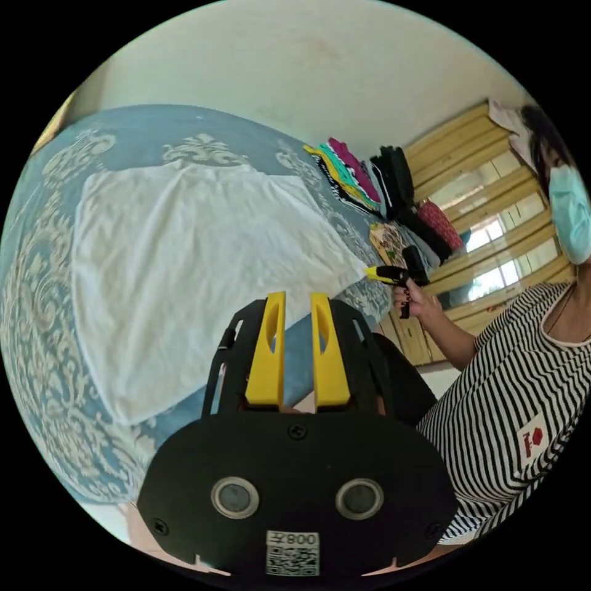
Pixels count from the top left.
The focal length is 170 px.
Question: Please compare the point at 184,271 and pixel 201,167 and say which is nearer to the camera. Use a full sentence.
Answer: Looking at the point at 184,271 and pixel 201,167, the camera sits closer to the point at 184,271.

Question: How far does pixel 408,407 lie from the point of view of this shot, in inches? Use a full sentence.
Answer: Pixel 408,407 has a depth from the camera of 11.9 inches.

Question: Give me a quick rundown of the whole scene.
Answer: A white cloth is spread out on a bed with a blue patterned cover, with a black and yellow gripper in the foreground. A masked person on the right holds a yellow-tipped tool at one corner of the cloth. Piles of folded, colorful fabric sit near a wooden slatted structure behind.

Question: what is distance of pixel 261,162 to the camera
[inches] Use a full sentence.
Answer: The distance from the camera to pixel 261,162 is 15.5 inches.

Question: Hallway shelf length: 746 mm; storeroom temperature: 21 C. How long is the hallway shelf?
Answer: The hallway shelf is 746 mm long.

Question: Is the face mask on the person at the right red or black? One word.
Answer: Blue

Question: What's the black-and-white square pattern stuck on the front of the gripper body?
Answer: A QR code label

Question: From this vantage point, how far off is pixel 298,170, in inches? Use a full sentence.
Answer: Pixel 298,170 has a depth from the camera of 19.9 inches.

